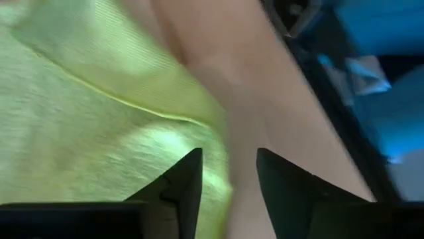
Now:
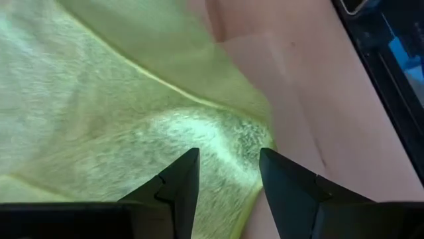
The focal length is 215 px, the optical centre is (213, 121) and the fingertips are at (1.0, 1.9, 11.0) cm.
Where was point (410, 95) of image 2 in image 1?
[336, 96]
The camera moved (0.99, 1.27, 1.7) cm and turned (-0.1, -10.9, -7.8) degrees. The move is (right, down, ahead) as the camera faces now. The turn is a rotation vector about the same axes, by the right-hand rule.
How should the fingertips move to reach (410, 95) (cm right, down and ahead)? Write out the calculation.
Same point in image 1: (336, 96)
Lens distortion: small
Without the rotation = (336, 96) rotated by (0.1, 10.9, 7.8) degrees = (400, 114)
Disparity in y = 114 − 95 = 19 px
Pixels from centre = 114 − 121 = -7 px
Depth = (focal length × move down − pixels from centre × move ahead) ÷ disparity = (215 × 1.27 − (-7) × 1.7) ÷ 19 = (273.05 − (-11.9)) ÷ 19 = 284.95 ÷ 19 = 15.0 cm
Right of the camera ≈ 13.9 cm
Down from the camera ≈ -1.8 cm
Offset = (right, down, depth) − fingertips = (13.9, -1.8, 15.0) − (1.0, 1.9, 11.0) = (12.9, -3.7, 4.0) cm
Between the fingers? no
